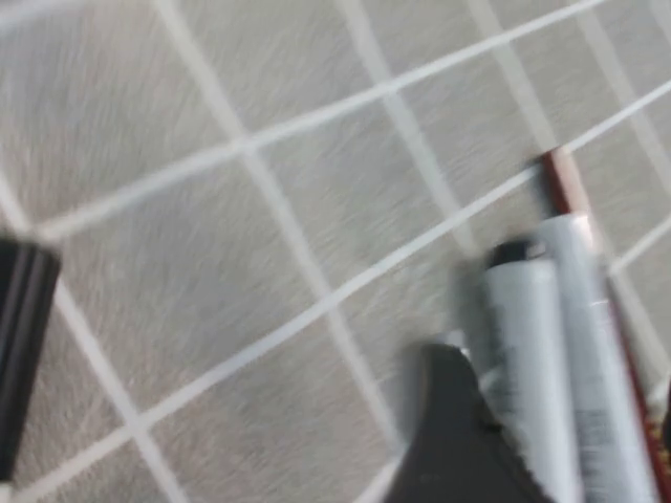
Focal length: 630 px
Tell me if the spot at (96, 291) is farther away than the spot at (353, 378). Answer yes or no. no
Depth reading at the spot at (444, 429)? ~8.4 cm
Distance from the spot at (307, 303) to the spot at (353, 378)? ~2.0 cm
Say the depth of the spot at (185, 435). ~12.3 cm
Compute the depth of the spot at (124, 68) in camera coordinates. ~12.9 cm
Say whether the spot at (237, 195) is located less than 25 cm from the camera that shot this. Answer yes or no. yes
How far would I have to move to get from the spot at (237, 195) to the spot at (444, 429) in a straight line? ~7.3 cm
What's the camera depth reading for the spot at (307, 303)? ~14.1 cm
